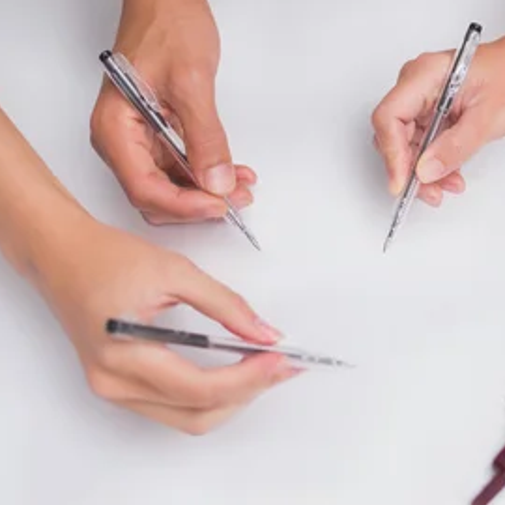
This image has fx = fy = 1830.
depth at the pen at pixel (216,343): 101 centimetres
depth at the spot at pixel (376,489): 104 centimetres
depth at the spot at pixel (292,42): 127 centimetres
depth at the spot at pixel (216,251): 116 centimetres
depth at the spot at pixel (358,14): 128 centimetres
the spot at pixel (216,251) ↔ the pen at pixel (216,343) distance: 16 centimetres
